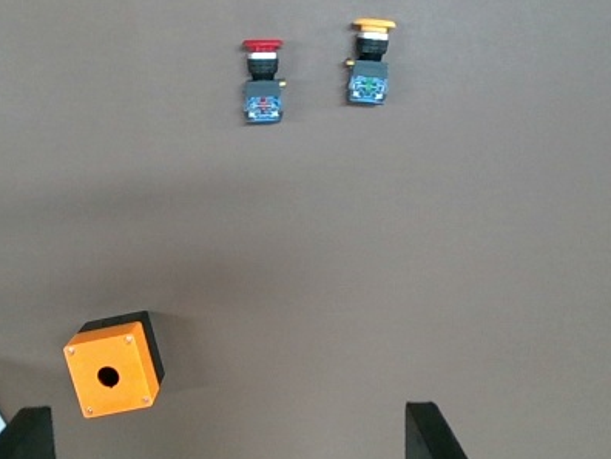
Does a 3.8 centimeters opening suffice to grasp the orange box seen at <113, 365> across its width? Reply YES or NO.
NO
